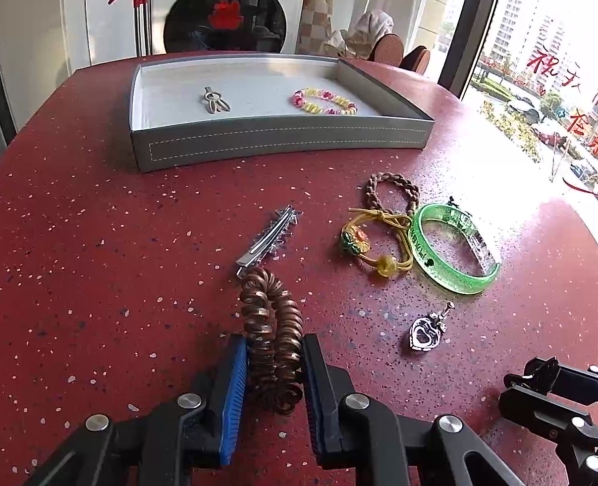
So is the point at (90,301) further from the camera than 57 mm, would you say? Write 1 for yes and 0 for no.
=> 1
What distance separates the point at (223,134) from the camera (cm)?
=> 21.4 cm
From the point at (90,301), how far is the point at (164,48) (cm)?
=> 122.3 cm
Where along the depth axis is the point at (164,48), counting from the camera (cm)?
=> 95.0 cm
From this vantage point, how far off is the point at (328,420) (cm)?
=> 7.1 cm
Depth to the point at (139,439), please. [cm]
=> 6.1 cm
